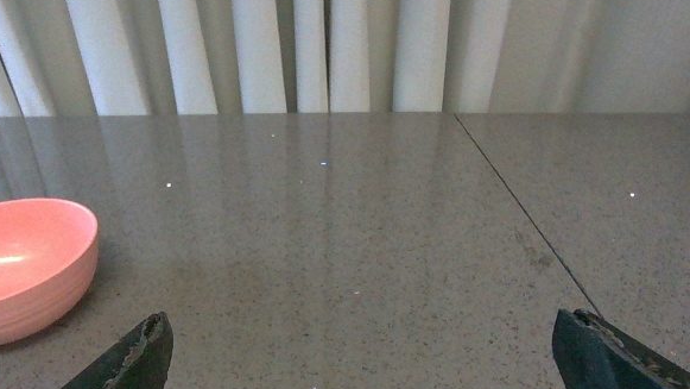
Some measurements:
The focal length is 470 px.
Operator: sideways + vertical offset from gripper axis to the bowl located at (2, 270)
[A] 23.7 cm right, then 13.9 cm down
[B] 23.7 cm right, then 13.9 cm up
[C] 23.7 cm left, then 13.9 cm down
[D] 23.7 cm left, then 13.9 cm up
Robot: C
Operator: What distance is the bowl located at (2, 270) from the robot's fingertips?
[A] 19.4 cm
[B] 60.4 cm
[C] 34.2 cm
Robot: C
